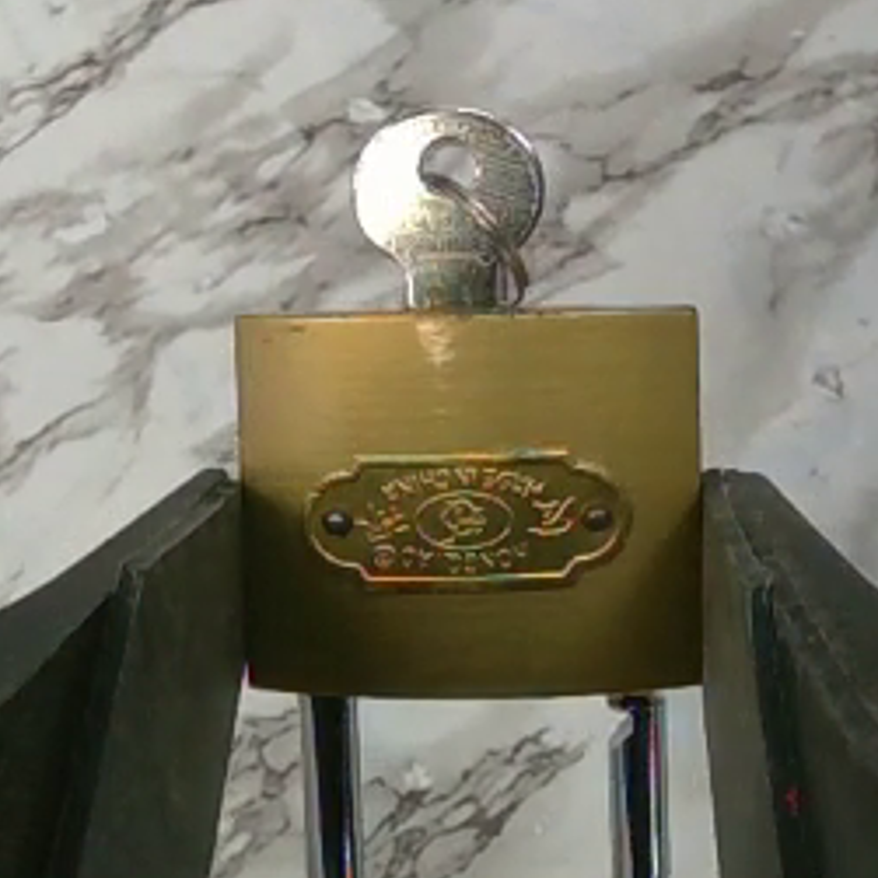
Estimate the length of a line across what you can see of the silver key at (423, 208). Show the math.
Real size ≈ 2.0 cm
Edges: (358, 208), (540, 208)
Apparent size = 540 − 358 = 182 px
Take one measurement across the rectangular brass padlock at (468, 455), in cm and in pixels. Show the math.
Real size ≈ 6.0 cm
Edges: (462, 113), (473, 693)
Apparent size = √((473 − 462)² + (693 − 113)²) = 580 px
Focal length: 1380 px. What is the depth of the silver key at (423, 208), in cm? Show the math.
Depth = focal length × real size ÷ apparent size = 1380 × 2.0 ÷ 182 = 15.2 cm
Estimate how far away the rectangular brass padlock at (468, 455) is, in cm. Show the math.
Depth = focal length × real size ÷ apparent size = 1380 × 6.0 ÷ 580 = 14.3 cm
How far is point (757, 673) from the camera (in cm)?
10.8
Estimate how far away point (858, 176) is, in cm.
35.1
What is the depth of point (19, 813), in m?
0.079
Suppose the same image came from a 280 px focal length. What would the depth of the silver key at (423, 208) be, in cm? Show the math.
Depth = focal length × real size ÷ apparent size = 280 × 2.0 ÷ 182 = 3.1 cm
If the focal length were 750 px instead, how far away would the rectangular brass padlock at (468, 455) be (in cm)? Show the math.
Depth = focal length × real size ÷ apparent size = 750 × 6.0 ÷ 580 = 7.8 cm
